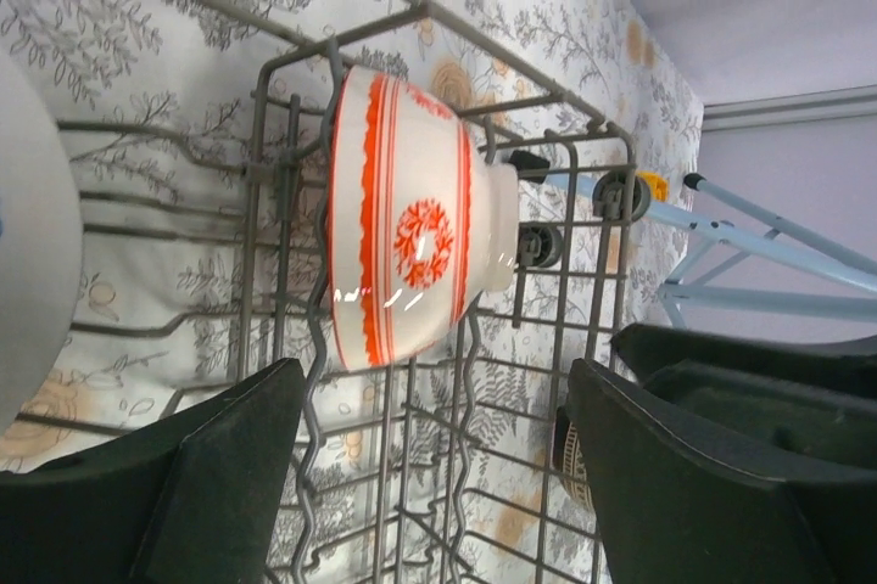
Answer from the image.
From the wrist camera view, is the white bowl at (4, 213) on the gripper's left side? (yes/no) Yes
